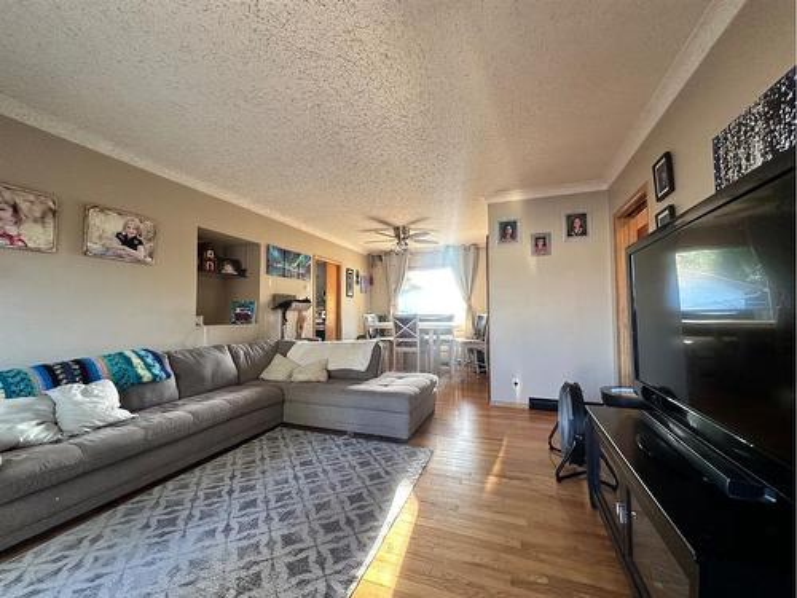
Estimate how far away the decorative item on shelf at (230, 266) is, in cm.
421.1
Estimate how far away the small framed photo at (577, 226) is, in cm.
368.0
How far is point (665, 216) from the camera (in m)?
2.146
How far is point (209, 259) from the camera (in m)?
3.975
